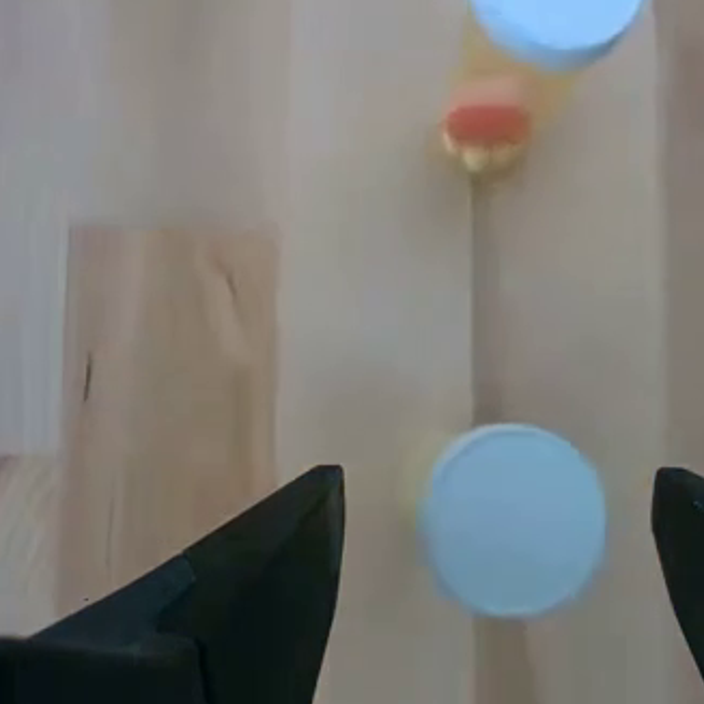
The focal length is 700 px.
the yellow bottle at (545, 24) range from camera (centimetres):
10
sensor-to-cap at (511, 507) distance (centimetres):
9
